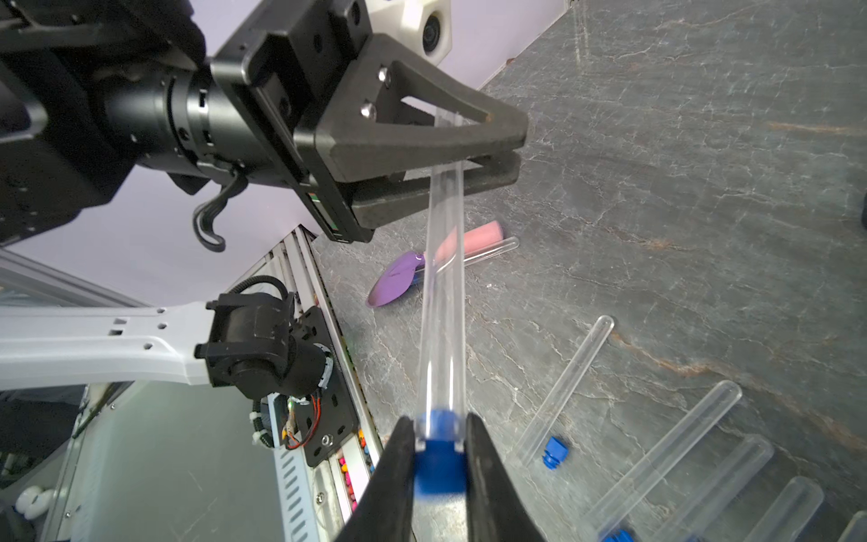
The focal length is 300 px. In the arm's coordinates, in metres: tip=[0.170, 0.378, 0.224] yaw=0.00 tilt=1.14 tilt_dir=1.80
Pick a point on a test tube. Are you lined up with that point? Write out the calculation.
Test tube: pixel (796, 505)
Where the gripper would land, going straight down: (437, 437)
Gap right in the picture ≈ 0.146 m
Gap up in the picture ≈ -0.016 m
Picture right, in the arm's axes = (cos(yaw), sin(yaw)) = (cos(0.00), sin(0.00)) = (1.000, 0.000)
Picture up, in the arm's axes = (-sin(yaw), cos(yaw)) = (0.000, 1.000)
Move = gap right * picture right + gap up * picture up = 0.146 * (1.000, 0.000) + (-0.016) * (0.000, 1.000) = (0.146, -0.016) m
Target = tip + move = (0.170, 0.378) + (0.146, -0.016) = (0.316, 0.362) m
Distance to move = sqrt(0.146^2 + (-0.016)^2) = 0.147 m
Lined up (within 0.02 m)? 0.147 >= 0.02, so no
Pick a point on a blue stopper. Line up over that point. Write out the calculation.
Blue stopper: pixel (555, 448)
Where the gripper would land, going straight down: (437, 437)
Gap right in the picture ≈ 0.010 m
Gap up in the picture ≈ 0.017 m (measured in the arm's xy plane; from this camera angle, the point appears below the landing spot)
Picture right, in the arm's axes = (cos(yaw), sin(yaw)) = (cos(0.00), sin(0.00)) = (1.000, 0.000)
Picture up, in the arm's axes = (-sin(yaw), cos(yaw)) = (0.000, 1.000)
Move = gap right * picture right + gap up * picture up = 0.010 * (1.000, 0.000) + 0.017 * (0.000, 1.000) = (0.010, 0.017) m
Target = tip + move = (0.170, 0.378) + (0.010, 0.017) = (0.180, 0.395) m
Distance to move = sqrt(0.010^2 + 0.017^2) = 0.01972 m
Lined up before the move (within 0.02 m)? 0.01972 < 0.02, so yes
